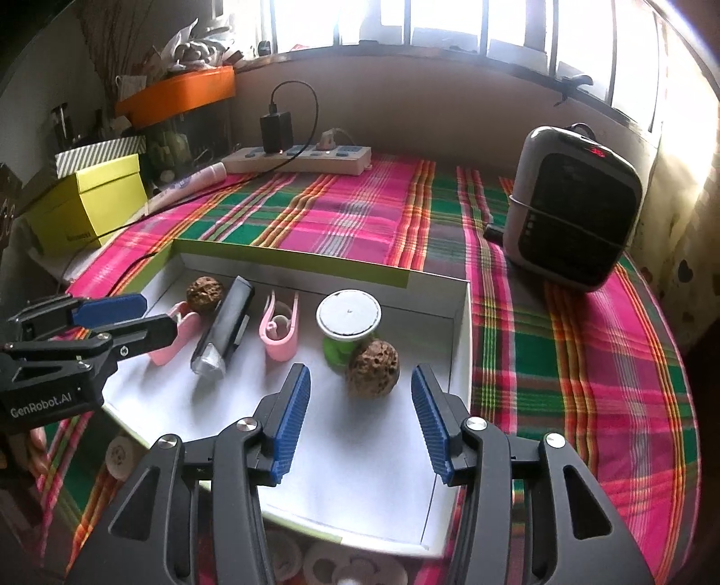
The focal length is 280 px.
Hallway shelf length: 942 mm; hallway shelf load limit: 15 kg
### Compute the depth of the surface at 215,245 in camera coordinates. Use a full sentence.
Along the camera's viewing axis, the surface at 215,245 is 194 millimetres out.

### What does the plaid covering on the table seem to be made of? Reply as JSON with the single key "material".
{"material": "fabric"}

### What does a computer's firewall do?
Filters network traffic

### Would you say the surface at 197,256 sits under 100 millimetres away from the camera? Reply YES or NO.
NO.

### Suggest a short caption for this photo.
Robot grippers over a box of small items

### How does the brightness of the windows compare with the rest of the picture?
The windows are very bright and washed out, while the rest of the room is much dimmer.

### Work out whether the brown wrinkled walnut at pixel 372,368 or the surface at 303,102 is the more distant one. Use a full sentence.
Ranking the brown wrinkled walnut at pixel 372,368 and the surface at 303,102 by depth, the farther comes out as the surface at 303,102.

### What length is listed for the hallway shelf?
The hallway shelf is listed as 942 mm long.

